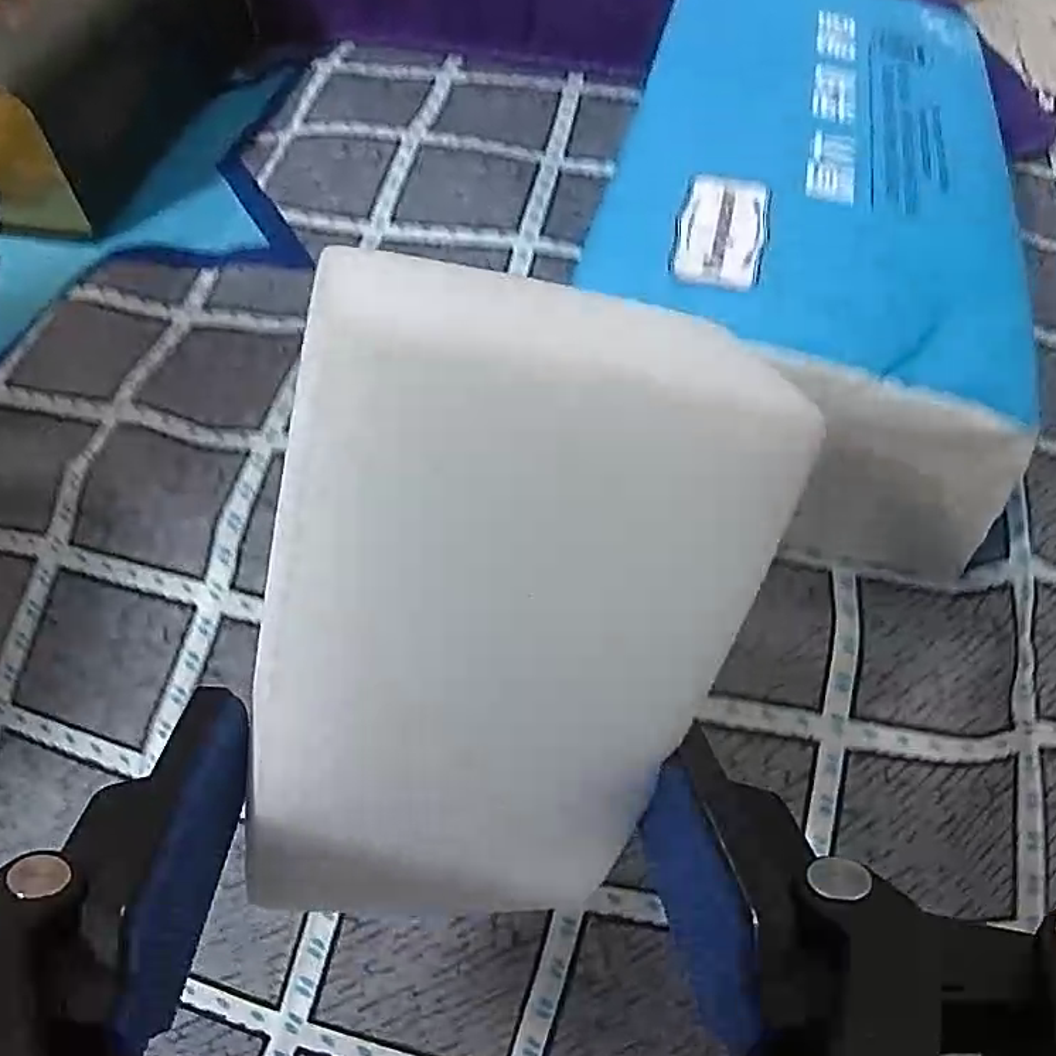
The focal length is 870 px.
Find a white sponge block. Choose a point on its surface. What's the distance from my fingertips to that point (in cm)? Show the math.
Where the fingertips would meet: pixel (446, 726), depth ≈ 12.9 cm
White sponge block: pixel (542, 490), depth ≈ 8.5 cm
Forward = object depth - fingertip depth = 8.5 - 12.9 = -4.4 cm
Right of the fingertips ≈ 0.9 cm
Down from the fingertips ≈ -3.6 cm
Distance = sqrt(forward^2 + right^2 + down^2) = sqrt((-4.4)^2 + 0.9^2 + (-3.6)^2) = 5.8 cm
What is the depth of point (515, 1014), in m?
0.13
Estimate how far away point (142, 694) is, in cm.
17.1
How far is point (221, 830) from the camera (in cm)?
9.5
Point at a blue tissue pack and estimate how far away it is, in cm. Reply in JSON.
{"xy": [810, 190], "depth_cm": 14.7}
